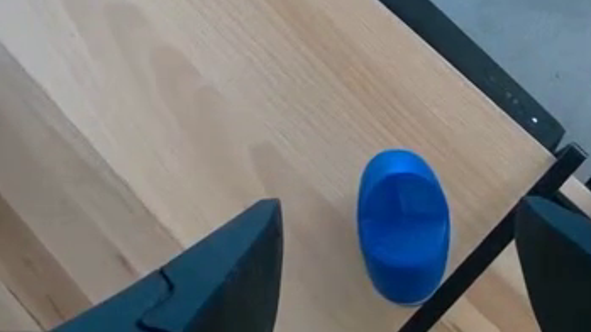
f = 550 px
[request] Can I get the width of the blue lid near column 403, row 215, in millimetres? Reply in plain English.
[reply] The physical width of the blue lid near column 403, row 215 comes out to 39 mm.
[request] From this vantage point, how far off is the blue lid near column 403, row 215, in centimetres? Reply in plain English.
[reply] The blue lid near column 403, row 215 appears at a camera distance of 24 cm.
